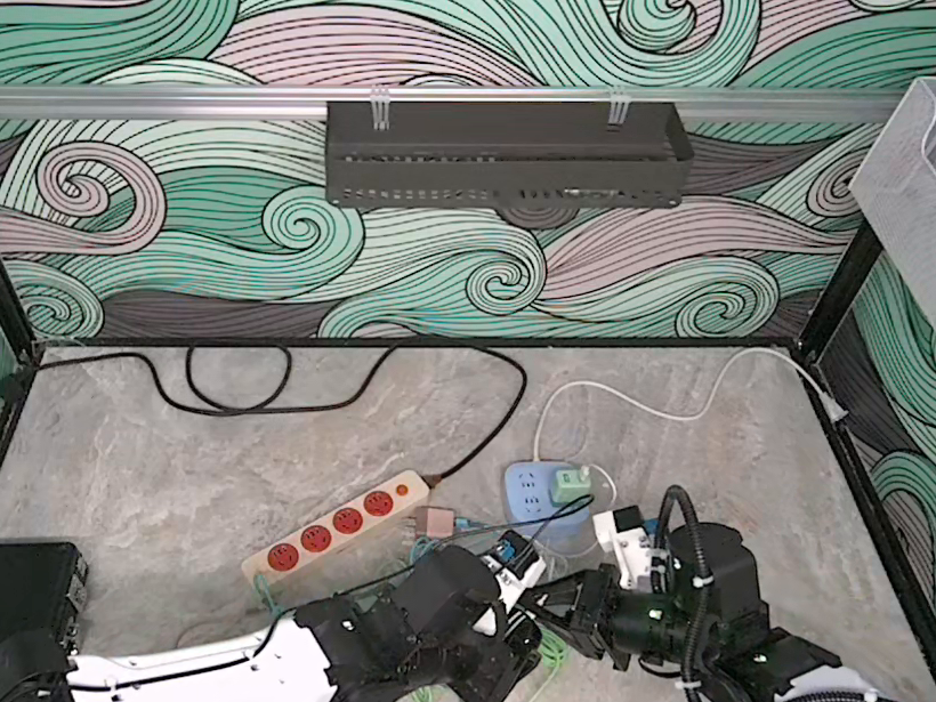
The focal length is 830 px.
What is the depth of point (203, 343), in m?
1.23
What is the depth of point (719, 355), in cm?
122.5
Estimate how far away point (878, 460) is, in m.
1.13
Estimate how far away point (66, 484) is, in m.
1.08
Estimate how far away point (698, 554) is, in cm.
66.3
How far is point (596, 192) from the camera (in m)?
0.92
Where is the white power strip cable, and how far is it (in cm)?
(834, 410), 119.0 cm
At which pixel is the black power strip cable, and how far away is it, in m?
(223, 374), 1.208 m
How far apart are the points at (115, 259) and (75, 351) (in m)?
0.17
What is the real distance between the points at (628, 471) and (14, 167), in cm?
88.4
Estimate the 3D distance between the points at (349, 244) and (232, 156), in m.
0.20
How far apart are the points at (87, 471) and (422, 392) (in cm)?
46.8
